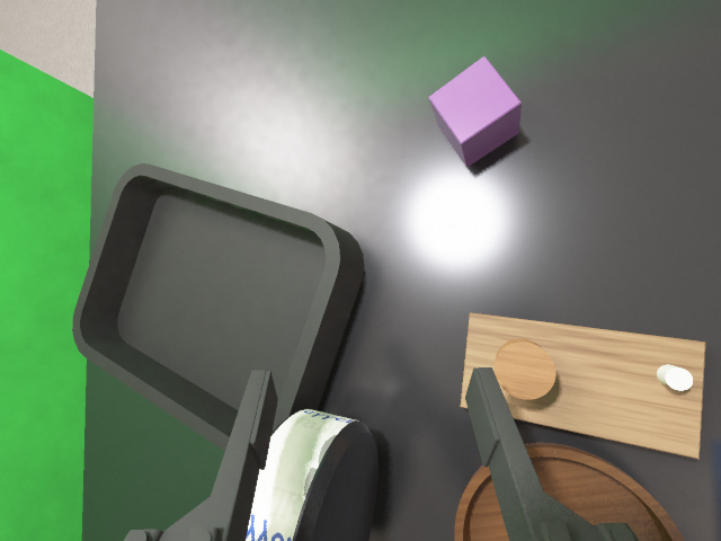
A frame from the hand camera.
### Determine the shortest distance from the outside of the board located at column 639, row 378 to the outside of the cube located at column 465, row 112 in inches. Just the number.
3.0

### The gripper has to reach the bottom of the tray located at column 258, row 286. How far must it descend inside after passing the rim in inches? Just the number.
1.0

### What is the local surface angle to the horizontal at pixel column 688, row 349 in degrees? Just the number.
0

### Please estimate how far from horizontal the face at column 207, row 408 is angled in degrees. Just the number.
90

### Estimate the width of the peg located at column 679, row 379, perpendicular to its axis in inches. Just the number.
0.3

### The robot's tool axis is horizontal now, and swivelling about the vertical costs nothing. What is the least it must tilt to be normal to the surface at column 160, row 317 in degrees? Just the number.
90

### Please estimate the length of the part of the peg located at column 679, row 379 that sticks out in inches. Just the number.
0.3

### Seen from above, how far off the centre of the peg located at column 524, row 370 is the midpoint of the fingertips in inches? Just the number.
2.1

